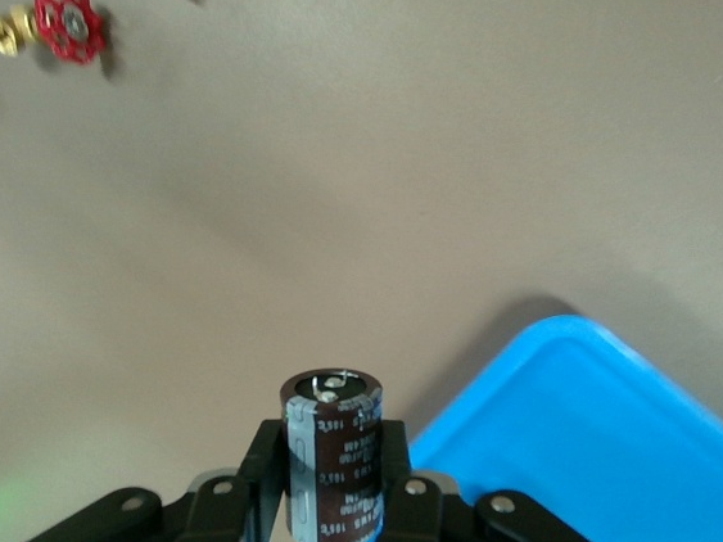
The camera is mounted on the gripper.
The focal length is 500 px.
[request] Which object has the greater depth, the dark brown capacitor located at (334, 477) or the spot at pixel (130, 348)? Use a full sentence.
[reply] Between the spot at pixel (130, 348) and the dark brown capacitor located at (334, 477), the one that lies farther from the camera is the spot at pixel (130, 348).
[request] How far is the spot at pixel (130, 348) to the dark brown capacitor located at (334, 477)? Use a full sentence.
[reply] The vector from the spot at pixel (130, 348) to the dark brown capacitor located at (334, 477) has a length of 13.9 inches.
[request] For this image, determine the depth of the red valve located at (68, 21). Use a full sentence.
[reply] The z-distance from the camera to the red valve located at (68, 21) is 13.6 inches.
[request] 16 inches: is the spot at pixel (715, 280) farther than that from the camera?
[reply] nope
[request] How far is it from the red valve located at (68, 21) over to the spot at pixel (340, 509)? Use a full sentence.
[reply] distance from the red valve located at (68, 21) to the spot at pixel (340, 509) is roughly 14.7 inches
[request] Range to the spot at pixel (118, 532)? Use a full sentence.
[reply] The range from the camera to the spot at pixel (118, 532) is 3.9 inches.
[request] How far does the spot at pixel (288, 163) lie from the point of view of this shot? Use a full sentence.
[reply] Seen from the camera, the spot at pixel (288, 163) lies at a depth of 14.5 inches.
[request] What's farther from the viewpoint: the spot at pixel (584, 271) or the spot at pixel (340, 509)? Use a full sentence.
[reply] Of the spot at pixel (584, 271) and the spot at pixel (340, 509), the more distant from the viewpoint is the spot at pixel (584, 271).
